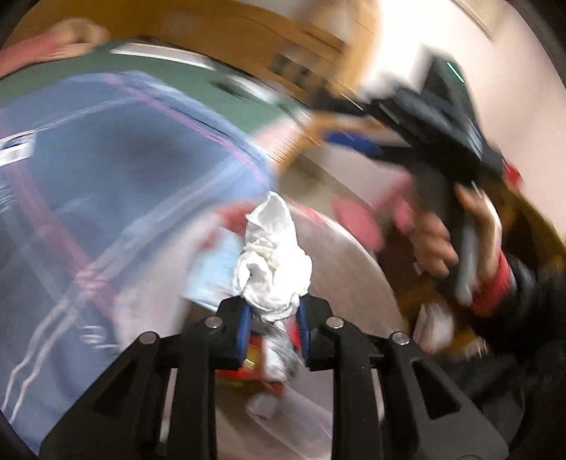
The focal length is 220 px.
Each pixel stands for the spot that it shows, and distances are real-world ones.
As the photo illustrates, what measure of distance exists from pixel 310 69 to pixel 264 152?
91.2cm

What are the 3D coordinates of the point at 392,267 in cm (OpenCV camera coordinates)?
(63.6, 21.6, 103.3)

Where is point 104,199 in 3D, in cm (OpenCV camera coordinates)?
(-19.3, -3.2, 19.1)

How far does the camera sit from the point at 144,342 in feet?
0.20

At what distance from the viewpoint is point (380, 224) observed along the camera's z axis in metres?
1.35

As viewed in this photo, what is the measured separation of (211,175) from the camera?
12.45 inches

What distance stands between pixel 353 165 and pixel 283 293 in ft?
4.59

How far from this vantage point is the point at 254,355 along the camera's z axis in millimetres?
229

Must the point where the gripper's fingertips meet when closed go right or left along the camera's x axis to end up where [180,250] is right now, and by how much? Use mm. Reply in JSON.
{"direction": "left", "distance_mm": 76}

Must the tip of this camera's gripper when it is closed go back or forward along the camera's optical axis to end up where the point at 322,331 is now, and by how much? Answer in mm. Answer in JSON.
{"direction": "back", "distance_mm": 55}

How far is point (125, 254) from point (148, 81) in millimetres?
558

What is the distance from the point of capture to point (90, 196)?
181 mm

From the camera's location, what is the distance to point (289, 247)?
11.0 cm

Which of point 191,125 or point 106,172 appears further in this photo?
point 191,125

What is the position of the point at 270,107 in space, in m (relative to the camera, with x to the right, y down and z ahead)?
(-0.017, -0.472, 0.762)

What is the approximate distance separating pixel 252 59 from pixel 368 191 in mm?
1152

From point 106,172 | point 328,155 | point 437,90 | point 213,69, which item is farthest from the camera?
point 328,155

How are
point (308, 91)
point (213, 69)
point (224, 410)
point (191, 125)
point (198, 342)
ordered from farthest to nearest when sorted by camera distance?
point (308, 91) → point (213, 69) → point (191, 125) → point (224, 410) → point (198, 342)

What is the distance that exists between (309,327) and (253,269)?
37 mm

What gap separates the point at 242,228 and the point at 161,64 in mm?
909

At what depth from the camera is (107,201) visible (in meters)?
0.19

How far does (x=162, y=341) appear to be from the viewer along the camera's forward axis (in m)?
0.07

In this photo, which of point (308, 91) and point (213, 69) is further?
point (308, 91)

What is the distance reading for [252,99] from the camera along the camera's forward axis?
0.67 meters

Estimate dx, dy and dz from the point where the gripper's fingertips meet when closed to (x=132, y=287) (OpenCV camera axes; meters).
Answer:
(-0.126, 0.019, 0.028)

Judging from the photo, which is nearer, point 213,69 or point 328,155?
point 213,69

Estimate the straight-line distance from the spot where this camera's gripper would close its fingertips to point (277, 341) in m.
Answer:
0.16
